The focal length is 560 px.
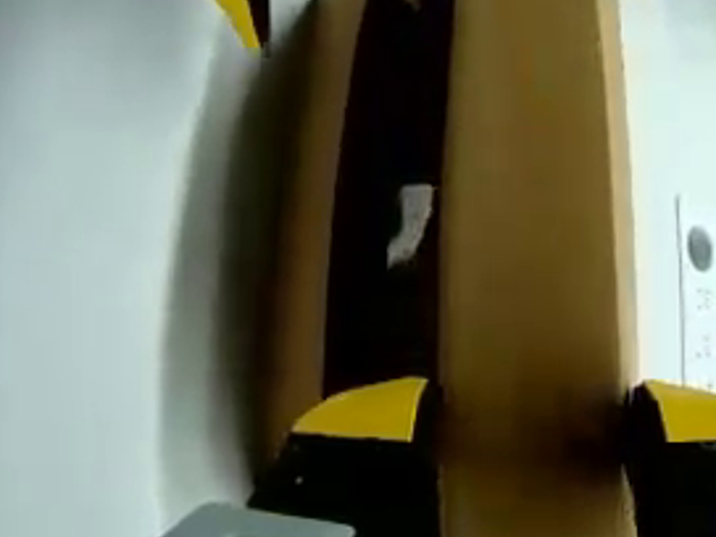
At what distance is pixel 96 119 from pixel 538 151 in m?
0.217

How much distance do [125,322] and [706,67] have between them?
22.17 inches

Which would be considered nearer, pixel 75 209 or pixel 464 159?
pixel 464 159

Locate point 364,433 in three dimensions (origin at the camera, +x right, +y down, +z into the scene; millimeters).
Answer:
(0, 29, 95)

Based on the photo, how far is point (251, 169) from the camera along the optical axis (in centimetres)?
27.5

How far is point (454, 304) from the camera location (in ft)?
0.407

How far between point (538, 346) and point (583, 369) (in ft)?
0.036

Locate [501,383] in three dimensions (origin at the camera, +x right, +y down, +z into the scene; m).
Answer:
(0.029, 0.025, 0.115)

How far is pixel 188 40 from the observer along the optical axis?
26.5 cm

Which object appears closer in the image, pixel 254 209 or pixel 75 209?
pixel 75 209

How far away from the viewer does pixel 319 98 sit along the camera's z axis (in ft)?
0.785

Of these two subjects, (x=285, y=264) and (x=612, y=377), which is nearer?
(x=612, y=377)

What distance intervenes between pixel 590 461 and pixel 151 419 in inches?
8.07

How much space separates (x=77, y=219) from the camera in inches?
9.40

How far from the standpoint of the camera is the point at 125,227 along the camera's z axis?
9.76 inches

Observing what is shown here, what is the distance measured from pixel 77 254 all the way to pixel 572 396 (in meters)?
0.220

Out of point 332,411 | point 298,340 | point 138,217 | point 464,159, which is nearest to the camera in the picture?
point 332,411

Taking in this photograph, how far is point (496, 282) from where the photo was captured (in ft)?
0.392

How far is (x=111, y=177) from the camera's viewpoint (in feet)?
0.809

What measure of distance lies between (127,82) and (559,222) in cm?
22.5

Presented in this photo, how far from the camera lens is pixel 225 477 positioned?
0.255 meters

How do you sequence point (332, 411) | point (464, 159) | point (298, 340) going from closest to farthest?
1. point (332, 411)
2. point (464, 159)
3. point (298, 340)

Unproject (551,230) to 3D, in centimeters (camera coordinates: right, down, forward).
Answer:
(4.2, -0.8, 11.5)
